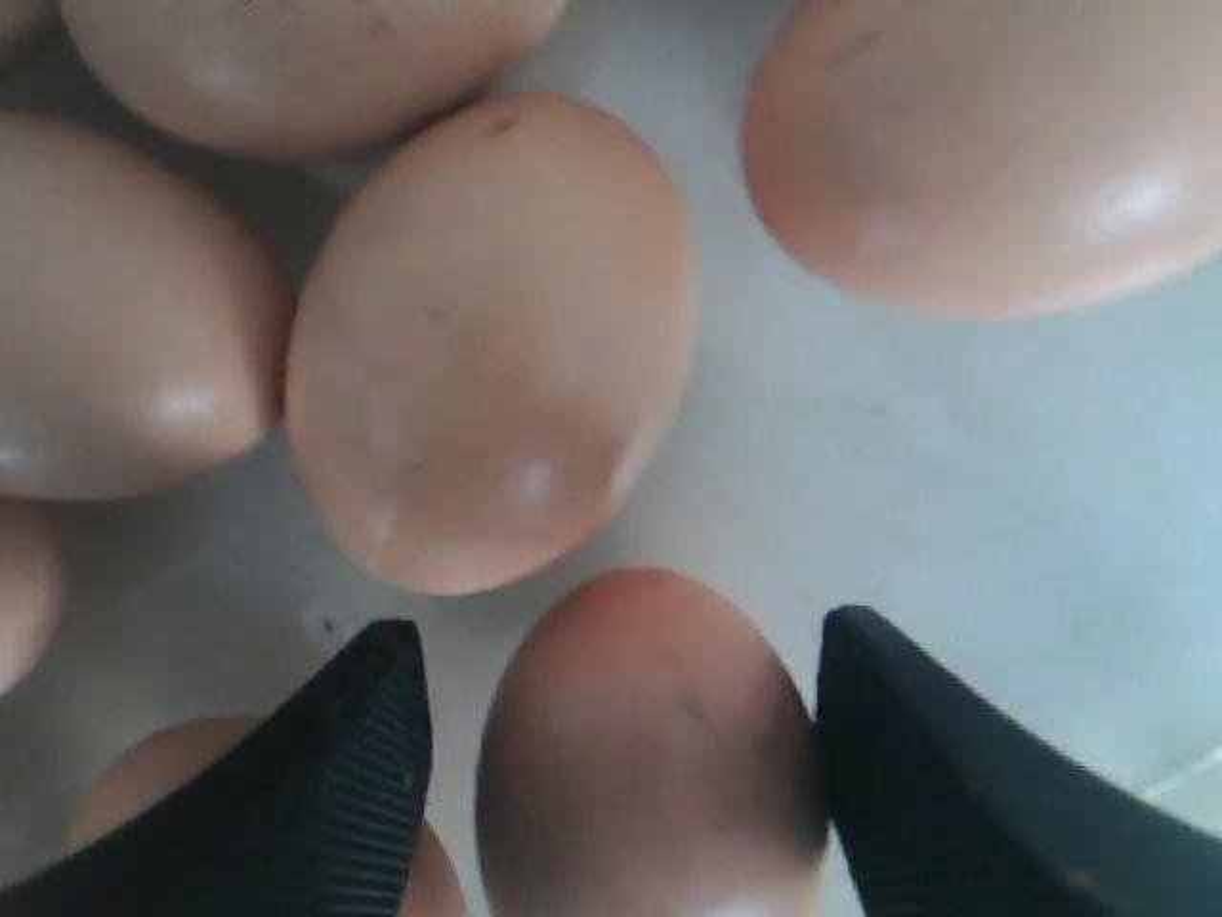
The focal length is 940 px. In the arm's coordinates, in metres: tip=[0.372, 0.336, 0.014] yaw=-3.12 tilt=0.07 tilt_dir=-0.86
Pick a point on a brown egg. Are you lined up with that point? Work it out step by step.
Brown egg: at (493, 335)
Going straight down, the gripper lands at: (620, 683)
Offset right in the picture ≈ -0.014 m
Offset up in the picture ≈ 0.048 m
Picture right, in the arm's axes = (cos(yaw), sin(yaw)) = (cos(-3.12), sin(-3.12)) = (-1.000, -0.022)
Picture up, in the arm's axes = (-sin(yaw), cos(yaw)) = (0.022, -1.000)
Move = offset right × picture right + offset up × picture up = -0.014 × (-1.000, -0.022) + 0.048 × (0.022, -1.000) = (0.015, -0.048) m
Target = tip + move = (0.372, 0.336) + (0.015, -0.048) = (0.387, 0.288) m
Length of the move = √(0.015² + (-0.048)²) = 0.050 m
Lined up (within 0.02 m)? 0.050 ≥ 0.02, so no
